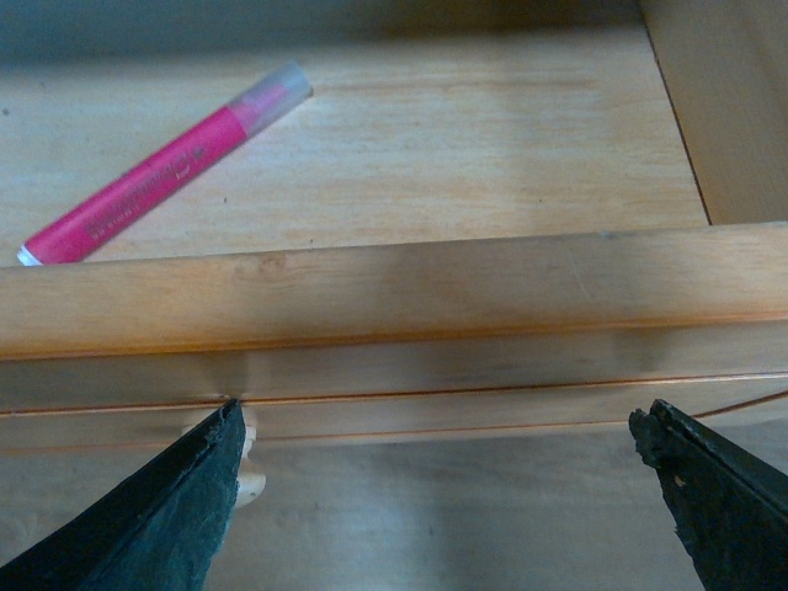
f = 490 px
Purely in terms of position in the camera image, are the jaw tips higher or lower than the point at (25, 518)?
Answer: Higher.
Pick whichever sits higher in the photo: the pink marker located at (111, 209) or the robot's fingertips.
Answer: The pink marker located at (111, 209).
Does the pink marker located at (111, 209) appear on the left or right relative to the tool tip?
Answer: Left.
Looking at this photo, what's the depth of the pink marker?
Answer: 18.9 centimeters.
